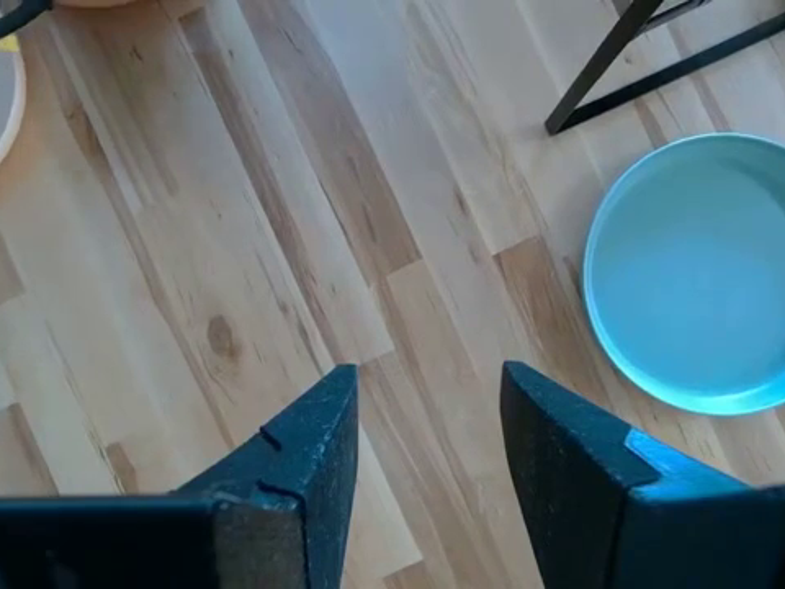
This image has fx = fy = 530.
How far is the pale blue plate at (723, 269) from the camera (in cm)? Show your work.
Physical span ~ 19.0 cm
Edge pixels: (726, 133), (726, 414)
Span in the image = 414 - 133 = 281 px
Depth = focal length * physical span / span in the image = 530 * 19.0 / 281 = 35.8 cm
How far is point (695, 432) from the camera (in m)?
0.370
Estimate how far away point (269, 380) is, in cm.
37.7
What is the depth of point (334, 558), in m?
0.078
